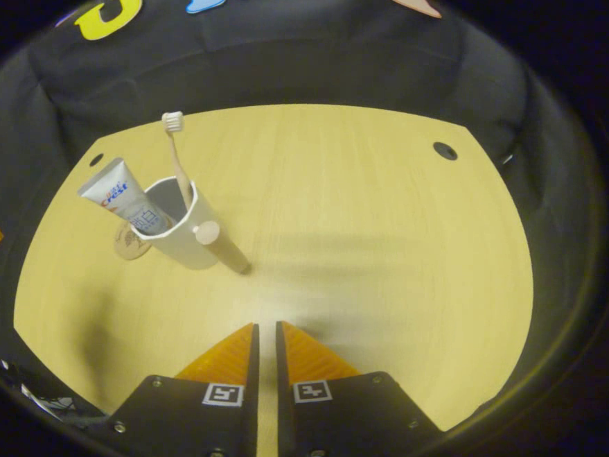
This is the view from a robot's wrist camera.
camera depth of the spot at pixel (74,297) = 21.0 cm
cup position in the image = (179,233)
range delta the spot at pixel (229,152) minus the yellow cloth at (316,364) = No yellow cloth in view
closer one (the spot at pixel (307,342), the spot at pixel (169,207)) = The spot at pixel (307,342)
